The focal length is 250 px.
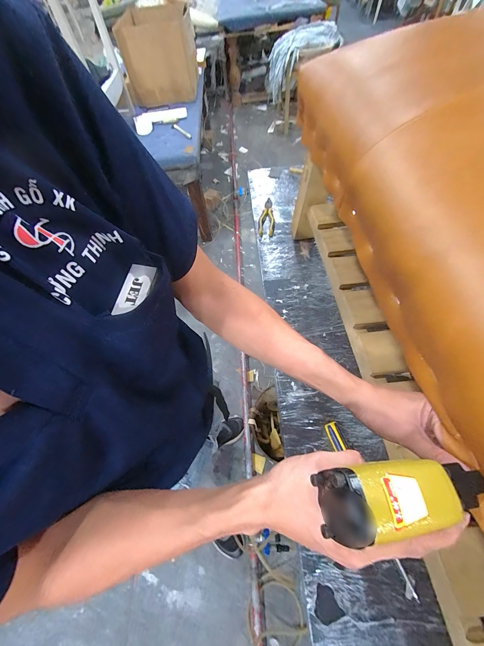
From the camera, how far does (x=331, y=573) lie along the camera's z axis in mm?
446

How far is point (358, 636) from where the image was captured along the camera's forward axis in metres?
0.406

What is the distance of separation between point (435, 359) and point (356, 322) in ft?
0.932

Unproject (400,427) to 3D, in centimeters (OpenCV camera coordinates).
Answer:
(15.9, 10.5, 25.4)

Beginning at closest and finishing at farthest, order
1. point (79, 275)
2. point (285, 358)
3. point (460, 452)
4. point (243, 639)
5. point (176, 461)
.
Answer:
point (79, 275), point (460, 452), point (285, 358), point (176, 461), point (243, 639)

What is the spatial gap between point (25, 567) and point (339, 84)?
805mm

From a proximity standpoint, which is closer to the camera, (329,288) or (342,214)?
(342,214)

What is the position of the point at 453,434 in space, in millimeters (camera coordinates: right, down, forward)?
(197, 104, 235)

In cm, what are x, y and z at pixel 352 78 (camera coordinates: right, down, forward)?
(20.3, -44.8, 46.4)

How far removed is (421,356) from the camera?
26.6 centimetres

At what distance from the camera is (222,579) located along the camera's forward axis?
3.208 feet

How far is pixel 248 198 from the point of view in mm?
1947

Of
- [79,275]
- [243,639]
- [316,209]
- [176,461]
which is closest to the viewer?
[79,275]

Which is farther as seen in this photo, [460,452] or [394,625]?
[394,625]

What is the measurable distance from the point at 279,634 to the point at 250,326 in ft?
4.033

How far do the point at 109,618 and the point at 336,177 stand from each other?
5.224 ft

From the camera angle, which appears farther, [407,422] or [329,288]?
[329,288]

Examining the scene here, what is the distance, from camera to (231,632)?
899mm

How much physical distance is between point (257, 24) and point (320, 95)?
2.259 m

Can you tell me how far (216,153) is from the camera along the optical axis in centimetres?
234.5

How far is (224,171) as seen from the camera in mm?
2256

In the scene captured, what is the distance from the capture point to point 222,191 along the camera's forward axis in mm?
2117

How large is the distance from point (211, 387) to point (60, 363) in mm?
321
